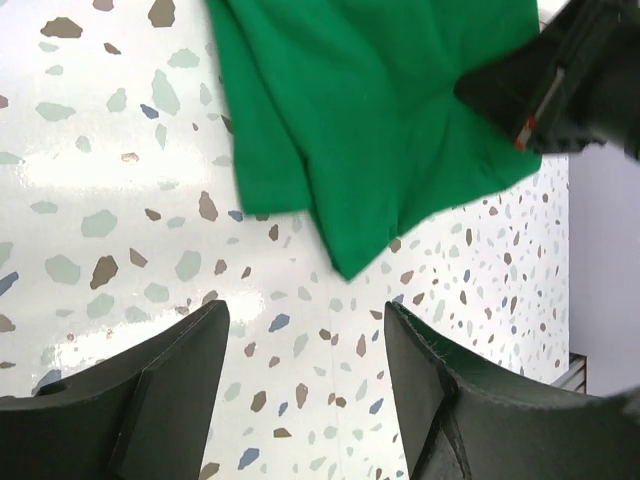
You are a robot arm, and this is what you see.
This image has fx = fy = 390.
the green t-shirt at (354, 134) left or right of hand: Right.
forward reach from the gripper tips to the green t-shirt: 18.1 centimetres.
